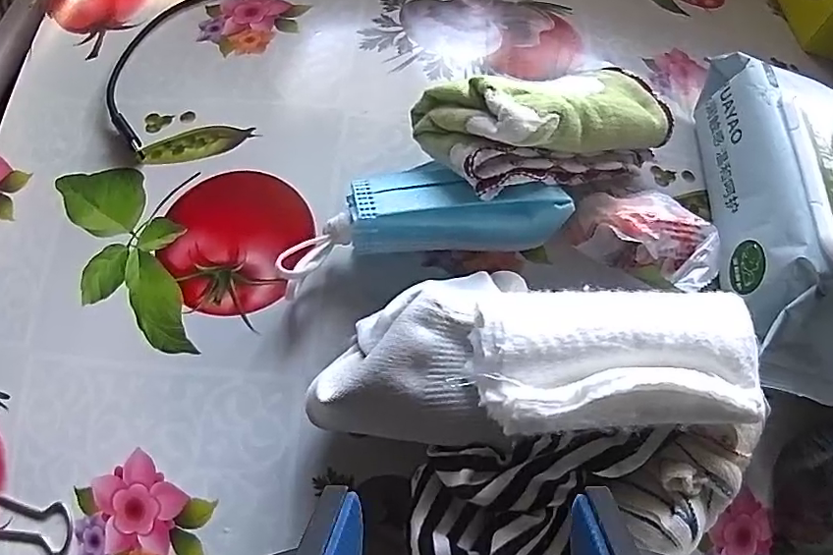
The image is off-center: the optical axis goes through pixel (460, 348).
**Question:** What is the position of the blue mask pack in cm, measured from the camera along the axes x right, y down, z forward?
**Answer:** (-1.4, -5.3, 21.8)

